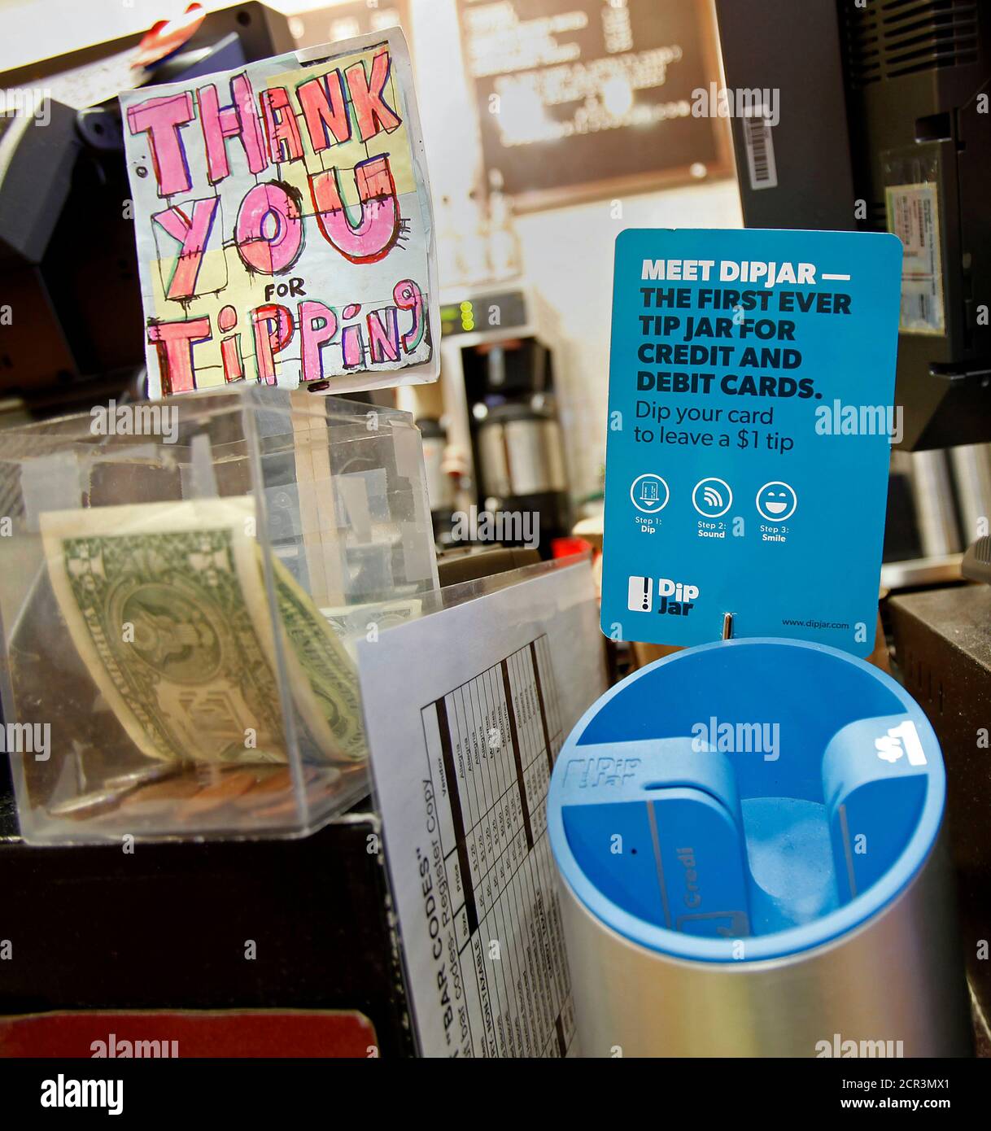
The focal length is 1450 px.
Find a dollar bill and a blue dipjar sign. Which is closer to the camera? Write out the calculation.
Dollar bill: at (197, 632), depth ≈ 41.2 cm
Blue dipjar sign: at (748, 434), depth ≈ 49.2 cm
Depths: 41.2 < 49.2
Closer to the camera: dollar bill
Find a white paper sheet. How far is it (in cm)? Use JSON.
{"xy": [480, 805], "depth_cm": 46.4}
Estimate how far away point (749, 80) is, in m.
0.579
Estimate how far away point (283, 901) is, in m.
0.419
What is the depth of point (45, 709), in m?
0.438
